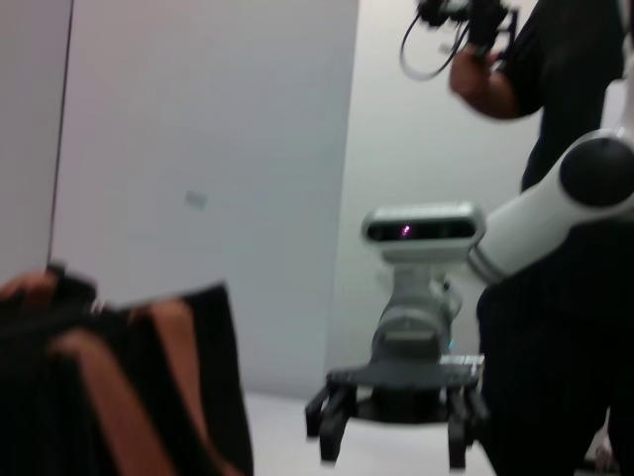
Tell me whether the spot at pixel (355,161) is closer to the camera than the spot at pixel (242,50).
No

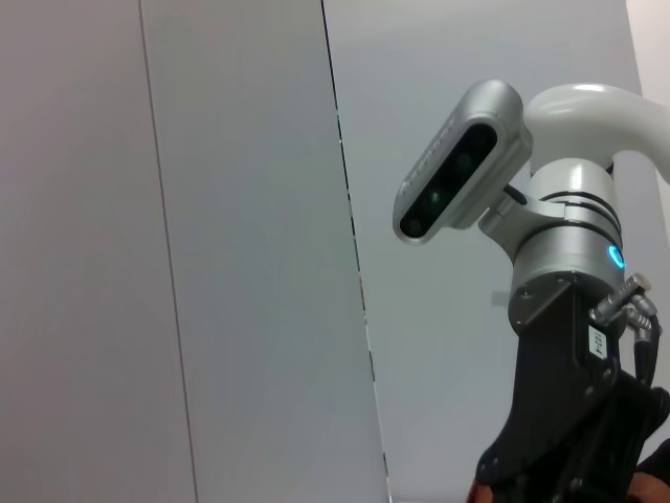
Tell me whether the spot at pixel (188,282) is closer to the camera than the spot at pixel (325,103).
Yes

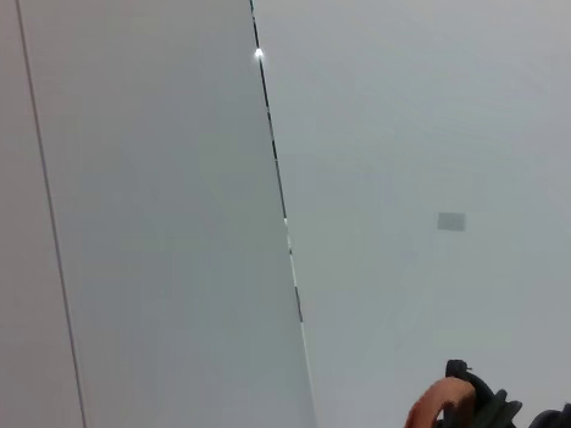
Tell me whether the spot at pixel (233,196) is closer to the camera than the spot at pixel (76,131).
No

